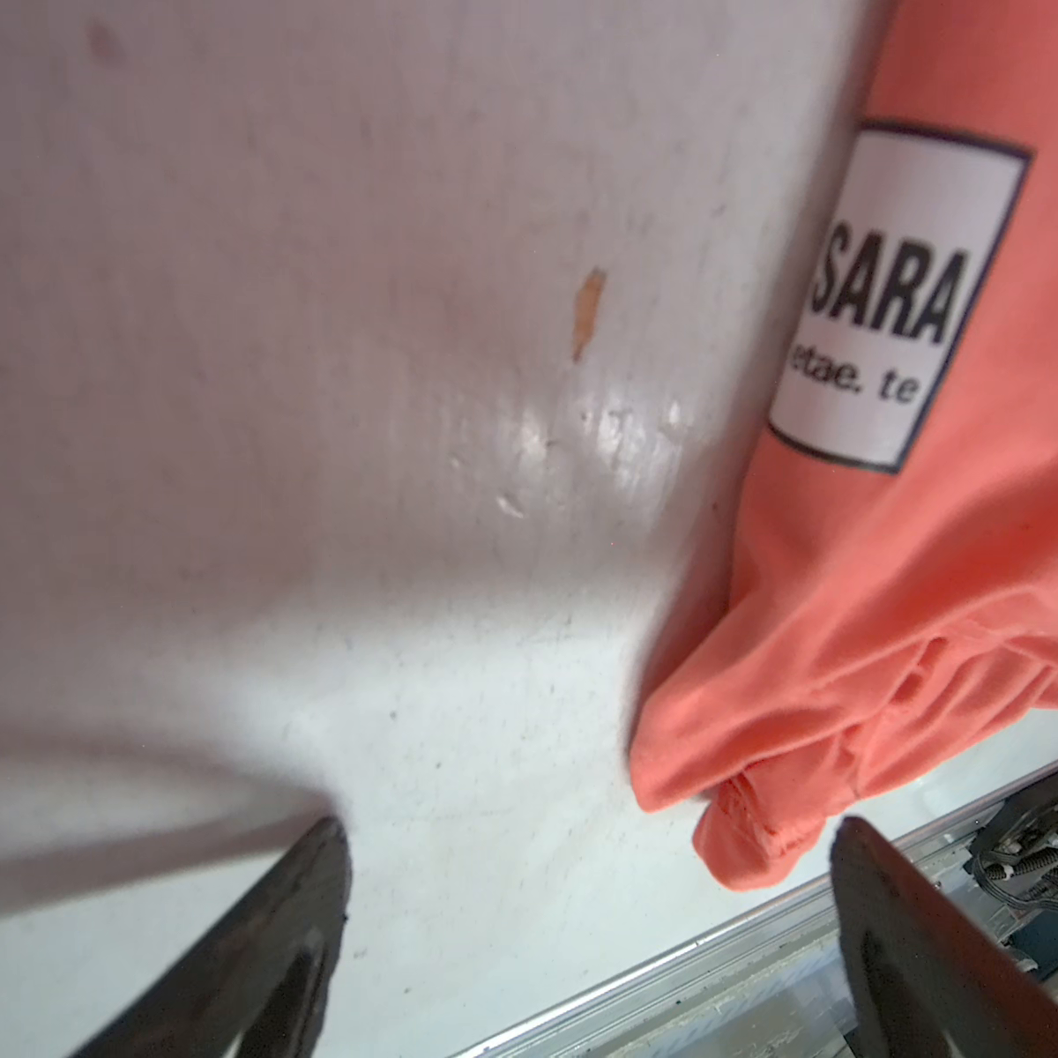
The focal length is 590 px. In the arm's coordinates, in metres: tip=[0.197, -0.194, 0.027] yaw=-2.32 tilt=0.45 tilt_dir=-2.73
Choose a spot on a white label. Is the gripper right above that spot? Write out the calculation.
White label: pixel (929, 192)
Where the gripper would land: (535, 745)
Error right in the image: about 0.046 m
Error up in the image: about 0.085 m
Image right, in the arm's axes = (cos(yaw), sin(yaw)) = (cos(-2.32), sin(-2.32)) = (-0.681, -0.732)
Image up, in the arm's axes = (-sin(yaw), cos(yaw)) = (0.732, -0.681)
Move = error right * image right + error up * image up = 0.046 * (-0.681, -0.732) + 0.085 * (0.732, -0.681) = (0.031, -0.092) m
New position = tip + move = (0.197, -0.194) + (0.031, -0.092) = (0.228, -0.286) m
Distance to move = sqrt(0.031^2 + (-0.092)^2) = 0.097 m
Lined up (within 0.02 m)? 0.097 >= 0.02, so no
